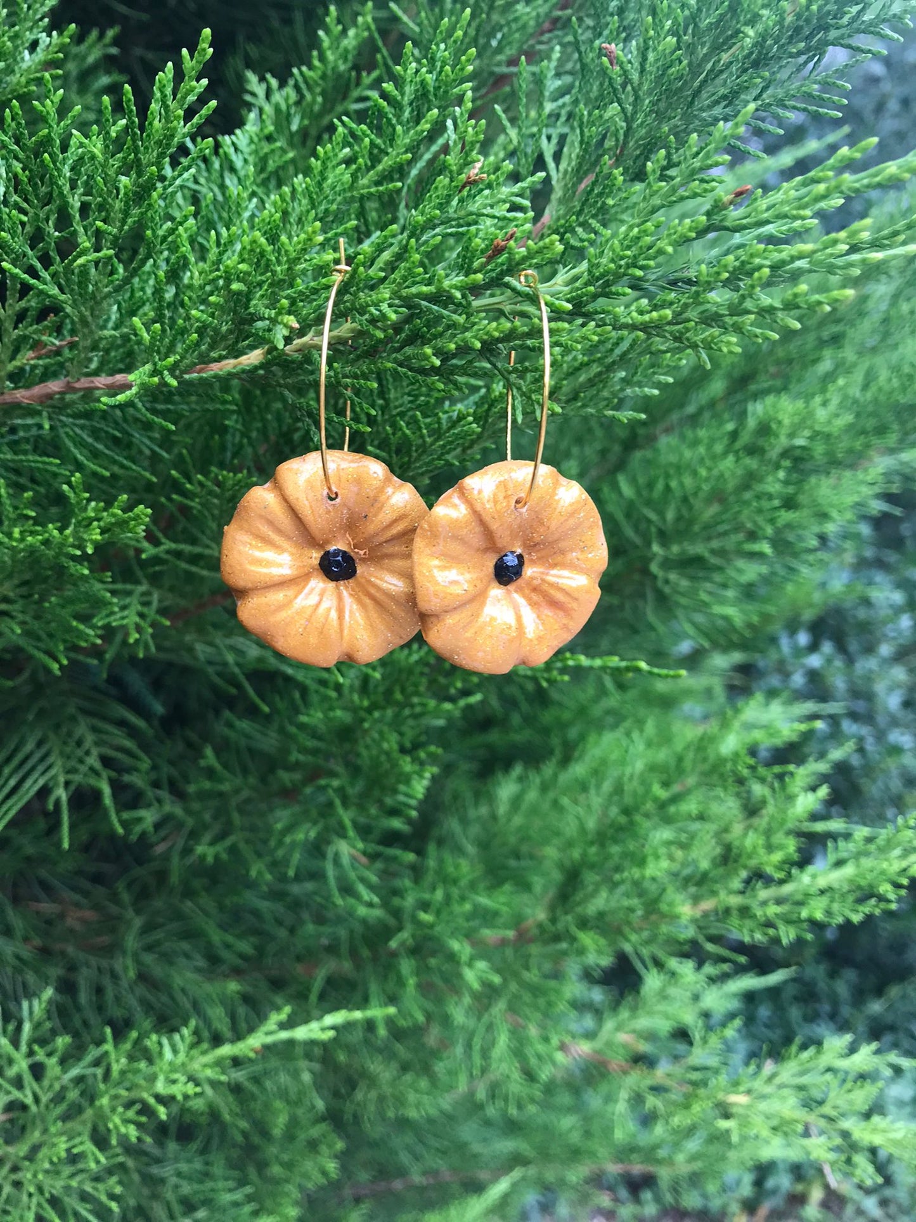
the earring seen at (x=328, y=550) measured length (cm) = 6
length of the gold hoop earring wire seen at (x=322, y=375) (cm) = 3
